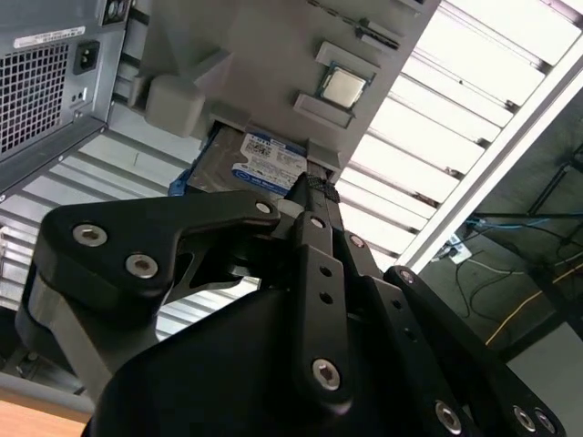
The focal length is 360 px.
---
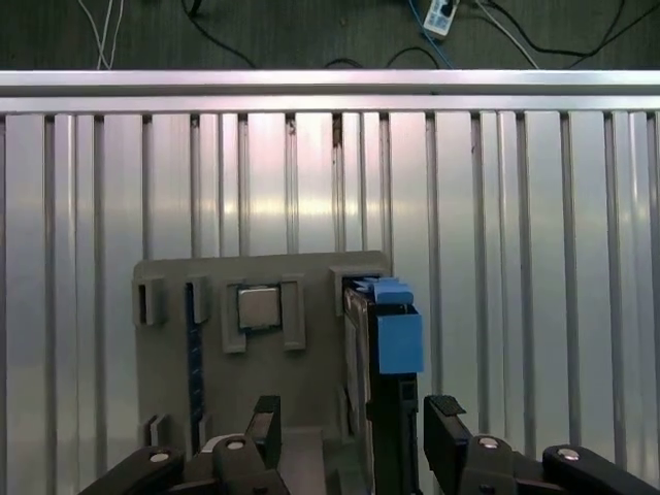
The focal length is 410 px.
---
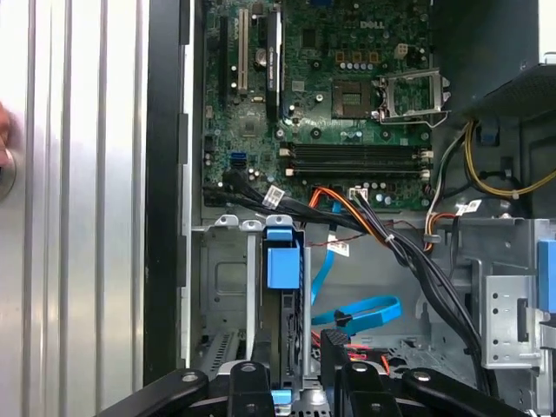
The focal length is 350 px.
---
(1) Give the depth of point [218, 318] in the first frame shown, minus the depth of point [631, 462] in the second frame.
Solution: -27.4 cm
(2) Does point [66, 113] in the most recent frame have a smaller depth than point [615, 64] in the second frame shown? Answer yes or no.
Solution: yes
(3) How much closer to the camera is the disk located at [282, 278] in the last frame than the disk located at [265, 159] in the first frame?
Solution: 7.3 cm
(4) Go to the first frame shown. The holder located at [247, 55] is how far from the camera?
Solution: approx. 32.0 cm
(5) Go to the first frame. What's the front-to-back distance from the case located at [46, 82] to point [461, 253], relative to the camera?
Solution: approx. 117.4 cm
